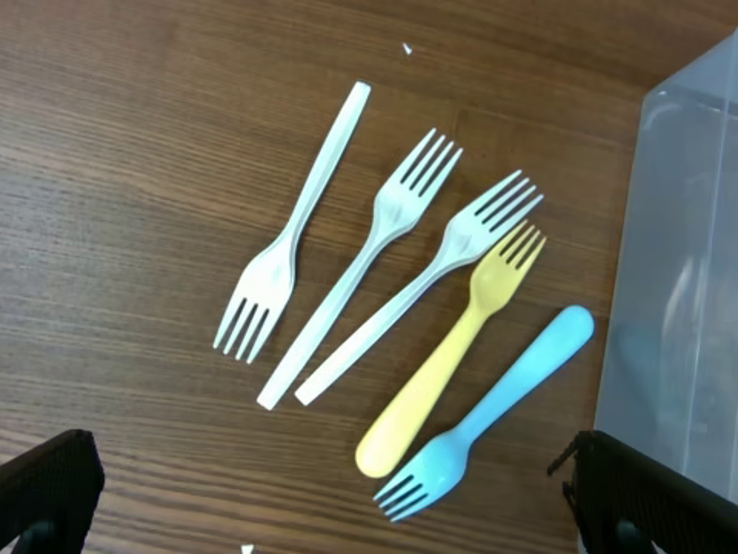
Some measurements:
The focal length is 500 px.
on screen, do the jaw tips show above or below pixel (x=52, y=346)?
below
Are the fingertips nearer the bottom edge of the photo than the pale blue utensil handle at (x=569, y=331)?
yes
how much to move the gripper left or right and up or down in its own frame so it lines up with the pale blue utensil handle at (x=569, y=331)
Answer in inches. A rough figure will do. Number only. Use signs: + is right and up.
[5, -3]
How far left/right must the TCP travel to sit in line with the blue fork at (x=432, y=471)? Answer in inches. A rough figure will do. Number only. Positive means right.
2
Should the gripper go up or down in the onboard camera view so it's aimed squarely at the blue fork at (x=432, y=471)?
down
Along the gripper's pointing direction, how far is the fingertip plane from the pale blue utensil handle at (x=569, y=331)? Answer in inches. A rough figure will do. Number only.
6
